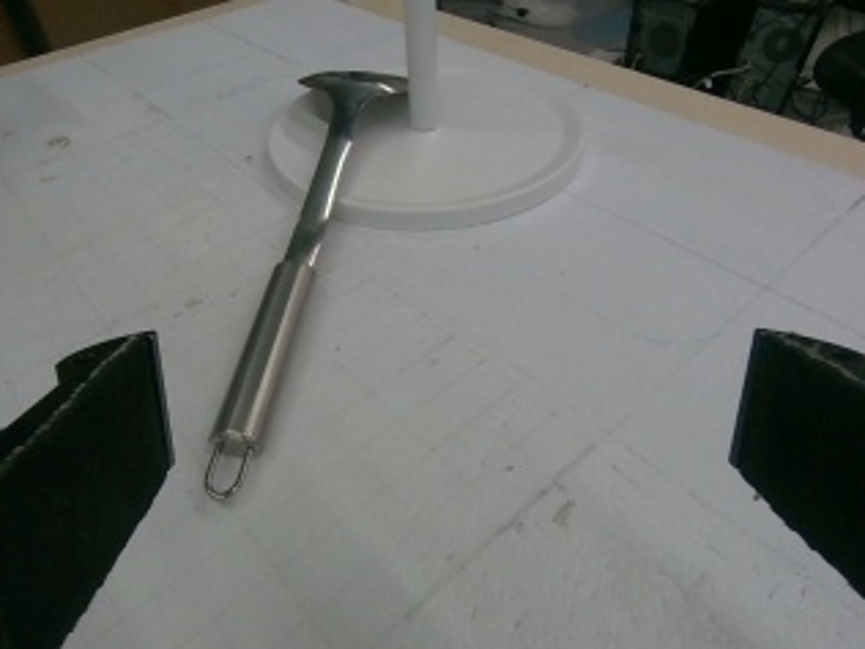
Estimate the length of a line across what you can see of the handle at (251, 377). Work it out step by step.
Actual span ≈ 1.9 cm
Endpoints: (234, 372), (275, 385)
Span in the image = √((275 − 234)² + (385 − 372)²) = 43 px
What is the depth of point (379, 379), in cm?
25.7
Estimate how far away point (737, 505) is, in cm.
20.6
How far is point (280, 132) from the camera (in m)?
0.40
